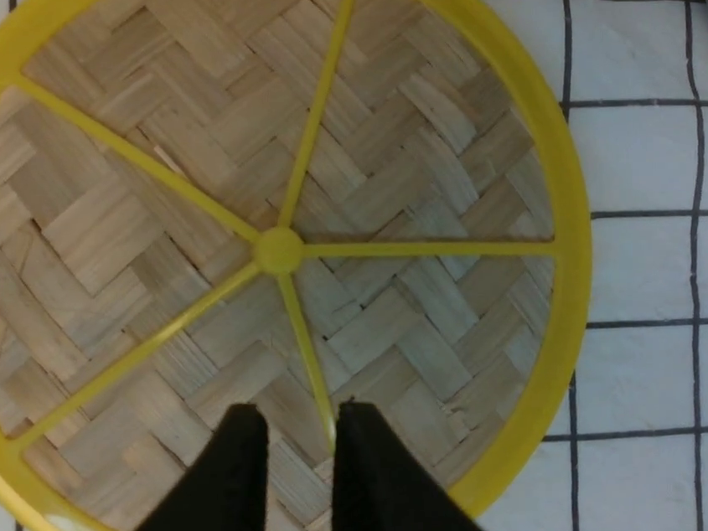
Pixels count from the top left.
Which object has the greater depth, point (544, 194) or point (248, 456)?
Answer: point (544, 194)
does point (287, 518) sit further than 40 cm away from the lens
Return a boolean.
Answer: false
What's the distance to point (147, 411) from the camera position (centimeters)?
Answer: approx. 21.7 cm
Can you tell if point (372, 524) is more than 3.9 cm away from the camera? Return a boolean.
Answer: true
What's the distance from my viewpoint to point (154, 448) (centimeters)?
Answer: approx. 21.9 cm
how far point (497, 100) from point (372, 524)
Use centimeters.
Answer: approx. 19.1 cm
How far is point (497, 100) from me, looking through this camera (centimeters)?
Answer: approx. 25.1 cm
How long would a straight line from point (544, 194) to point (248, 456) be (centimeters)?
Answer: approx. 18.2 cm
